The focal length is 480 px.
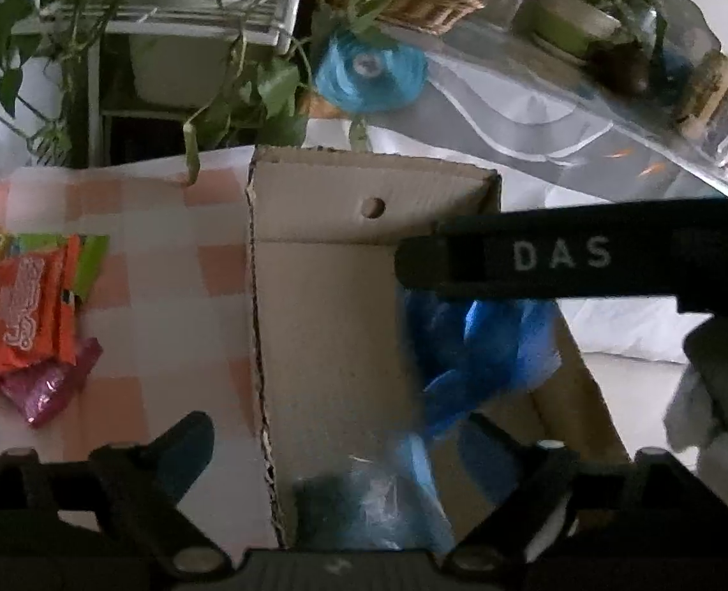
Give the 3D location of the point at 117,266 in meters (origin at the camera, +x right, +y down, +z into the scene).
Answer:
(-0.181, -0.023, 0.317)

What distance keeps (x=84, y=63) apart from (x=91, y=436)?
50.1 centimetres

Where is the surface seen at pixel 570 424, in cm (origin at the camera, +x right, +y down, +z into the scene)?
(13.5, 8.2, 27.9)

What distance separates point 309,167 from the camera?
1.047ft

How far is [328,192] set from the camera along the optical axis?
13.32 inches

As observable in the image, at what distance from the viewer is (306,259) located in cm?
35.5

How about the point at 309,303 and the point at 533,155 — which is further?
the point at 533,155

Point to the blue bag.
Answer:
[478,351]

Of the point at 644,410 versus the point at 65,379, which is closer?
the point at 65,379

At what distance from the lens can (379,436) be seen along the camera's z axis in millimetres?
273

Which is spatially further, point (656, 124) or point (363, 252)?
point (656, 124)

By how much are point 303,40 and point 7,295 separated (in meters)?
0.32

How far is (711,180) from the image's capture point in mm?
538

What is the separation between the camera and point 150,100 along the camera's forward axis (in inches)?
22.89

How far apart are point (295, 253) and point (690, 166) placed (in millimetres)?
548

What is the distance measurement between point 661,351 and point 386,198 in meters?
0.79

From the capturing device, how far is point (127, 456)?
93 millimetres

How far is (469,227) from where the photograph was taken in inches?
4.24

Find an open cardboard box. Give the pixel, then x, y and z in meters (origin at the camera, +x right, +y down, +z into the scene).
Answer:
[331, 326], at (-0.022, 0.021, 0.322)
